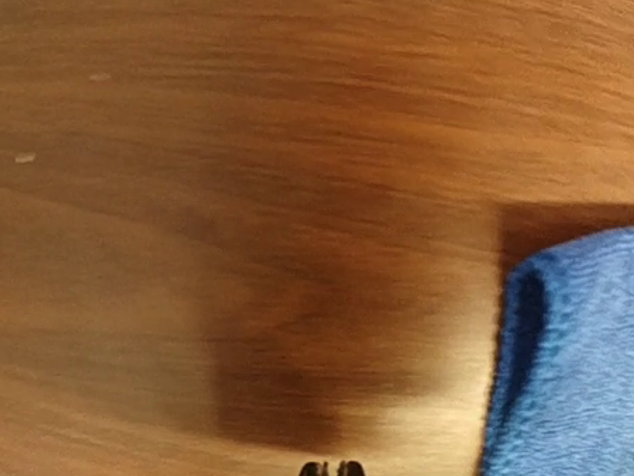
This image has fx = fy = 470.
Going by depth from the camera, is the spot at pixel (275, 458) the nearer one relative to the spot at pixel (405, 78)? Reply YES or NO.
Answer:
NO
how far apart the spot at pixel (543, 378) and the spot at pixel (128, 254)
A rough figure will do.
Answer:
10 centimeters
At what distance from the camera does the spot at pixel (247, 475) appear? A rough figure will do.
Answer:
11 centimeters
Kindly provide the distance between the spot at pixel (502, 292) and the spot at pixel (275, 458). A rough figure will do.
Answer:
7 centimeters
How far from the camera would you say the spot at pixel (128, 254) is? A rough figure will do.
Answer:
10 centimeters
